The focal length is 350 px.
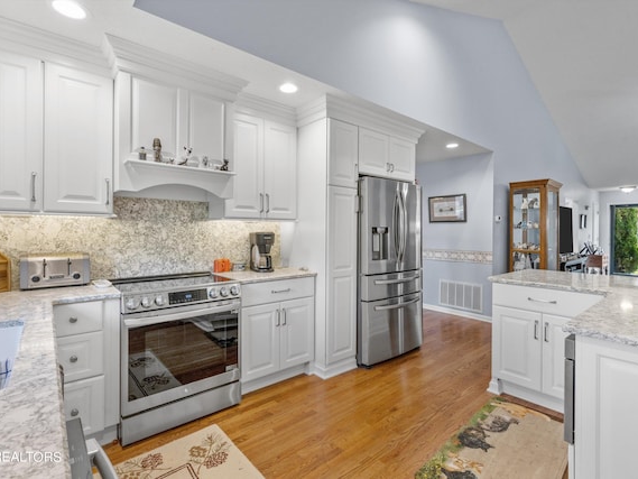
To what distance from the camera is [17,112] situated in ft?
6.67

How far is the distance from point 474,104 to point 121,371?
475 centimetres

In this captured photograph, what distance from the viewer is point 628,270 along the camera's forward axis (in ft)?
31.3

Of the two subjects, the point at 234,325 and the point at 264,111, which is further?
the point at 264,111

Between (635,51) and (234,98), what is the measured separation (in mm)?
5549

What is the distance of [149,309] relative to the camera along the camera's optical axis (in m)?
2.20

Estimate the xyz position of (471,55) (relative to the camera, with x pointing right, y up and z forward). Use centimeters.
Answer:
(194, 234, 442)

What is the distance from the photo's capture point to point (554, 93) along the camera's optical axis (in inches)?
232

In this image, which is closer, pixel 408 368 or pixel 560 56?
pixel 408 368

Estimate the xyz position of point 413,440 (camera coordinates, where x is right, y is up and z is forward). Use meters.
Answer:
(0.59, -1.26, 2.18)

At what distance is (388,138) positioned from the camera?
3546 mm

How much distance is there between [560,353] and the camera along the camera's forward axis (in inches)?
94.5

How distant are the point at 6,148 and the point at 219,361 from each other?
1851mm

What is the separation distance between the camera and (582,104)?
593 cm

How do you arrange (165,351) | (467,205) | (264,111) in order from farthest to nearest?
(467,205) > (264,111) > (165,351)

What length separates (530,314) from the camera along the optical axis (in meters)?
2.54

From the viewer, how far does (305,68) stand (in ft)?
8.68

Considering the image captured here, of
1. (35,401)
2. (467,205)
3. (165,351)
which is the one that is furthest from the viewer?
(467,205)

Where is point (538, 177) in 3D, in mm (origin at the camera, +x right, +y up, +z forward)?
(3875, 1086, 6127)

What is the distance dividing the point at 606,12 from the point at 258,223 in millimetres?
5099

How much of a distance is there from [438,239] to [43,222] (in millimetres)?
4938

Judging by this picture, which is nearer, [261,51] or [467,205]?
[261,51]

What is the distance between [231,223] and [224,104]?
3.40 ft
